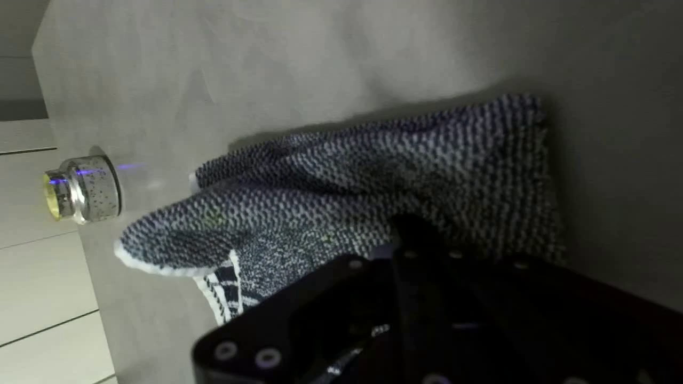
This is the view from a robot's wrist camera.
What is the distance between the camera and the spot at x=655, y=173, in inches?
It's roughly 4.8in from the lens.
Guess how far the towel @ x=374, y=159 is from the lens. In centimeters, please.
The camera is 16.7cm from the towel @ x=374, y=159.
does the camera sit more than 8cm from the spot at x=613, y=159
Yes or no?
Yes
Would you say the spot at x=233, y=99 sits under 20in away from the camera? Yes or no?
Yes
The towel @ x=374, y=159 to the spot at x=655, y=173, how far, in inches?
Estimated: 3.7in.
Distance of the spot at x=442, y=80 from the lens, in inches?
Around 6.4in.
